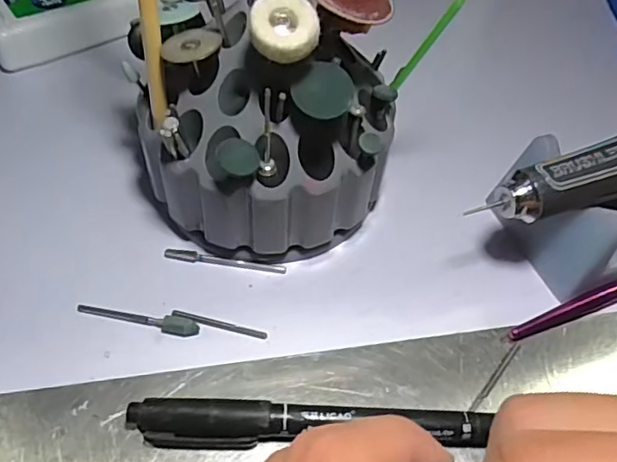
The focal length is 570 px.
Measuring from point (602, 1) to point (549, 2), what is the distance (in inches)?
1.34

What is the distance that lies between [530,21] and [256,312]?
0.962ft

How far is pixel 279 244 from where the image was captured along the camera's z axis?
0.228 metres

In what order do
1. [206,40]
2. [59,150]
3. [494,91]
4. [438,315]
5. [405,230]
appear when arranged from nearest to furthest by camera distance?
[206,40] → [438,315] → [405,230] → [59,150] → [494,91]

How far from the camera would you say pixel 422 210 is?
26.4 cm

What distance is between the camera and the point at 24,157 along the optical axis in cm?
29.5

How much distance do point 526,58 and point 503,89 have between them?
0.104 ft

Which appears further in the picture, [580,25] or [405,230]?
[580,25]

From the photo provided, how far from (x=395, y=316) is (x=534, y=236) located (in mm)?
71

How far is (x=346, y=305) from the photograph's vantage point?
0.750ft

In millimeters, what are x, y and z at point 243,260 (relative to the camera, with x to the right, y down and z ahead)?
(-27, 12, 237)

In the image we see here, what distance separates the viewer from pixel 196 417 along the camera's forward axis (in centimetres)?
18.6

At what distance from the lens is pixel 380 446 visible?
0.416 feet

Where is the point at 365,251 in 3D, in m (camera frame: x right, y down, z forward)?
(0.025, 0.009, 0.246)

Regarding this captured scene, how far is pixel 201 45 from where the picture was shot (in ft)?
0.651

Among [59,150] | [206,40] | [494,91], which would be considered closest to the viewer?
[206,40]

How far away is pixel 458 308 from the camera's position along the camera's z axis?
0.229 metres

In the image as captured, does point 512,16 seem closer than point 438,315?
No

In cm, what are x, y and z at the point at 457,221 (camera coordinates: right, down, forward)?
(6.7, -0.4, 25.9)

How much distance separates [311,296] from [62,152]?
16.5cm

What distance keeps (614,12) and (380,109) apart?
248 millimetres

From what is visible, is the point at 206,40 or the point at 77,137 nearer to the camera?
the point at 206,40

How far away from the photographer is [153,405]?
7.37 inches
